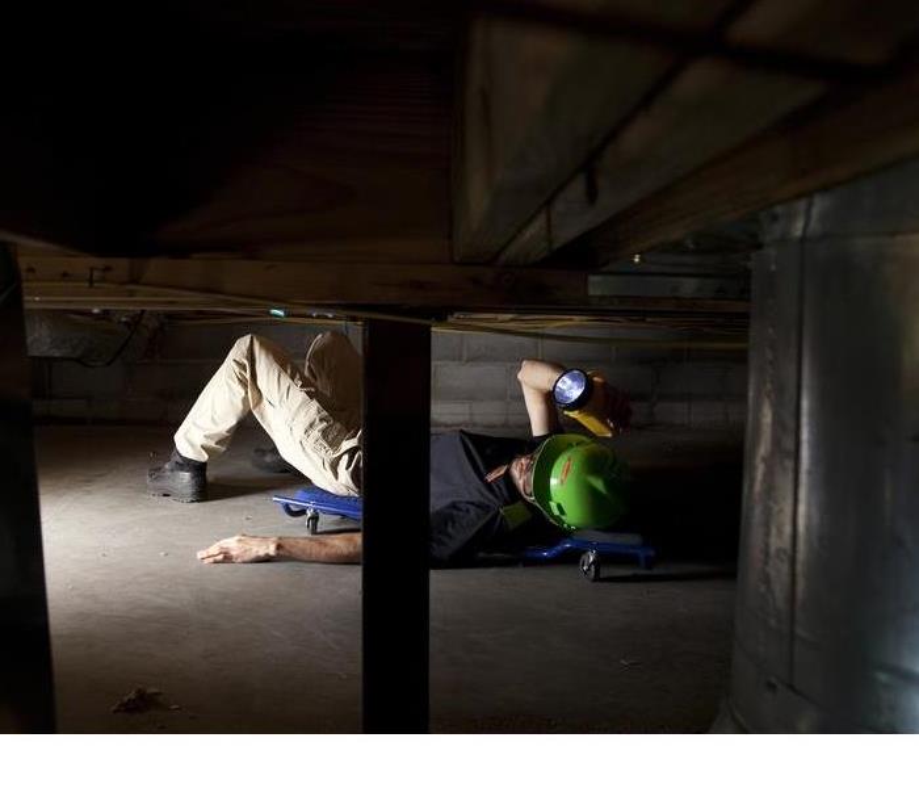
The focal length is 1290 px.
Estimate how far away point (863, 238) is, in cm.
161.4
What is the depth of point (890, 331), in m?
1.611
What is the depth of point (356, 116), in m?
1.881
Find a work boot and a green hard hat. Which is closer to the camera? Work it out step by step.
Work boot: at (179, 480), depth ≈ 382.7 cm
Green hard hat: at (579, 482), depth ≈ 318.2 cm
Depths: 318.2 < 382.7
Answer: green hard hat
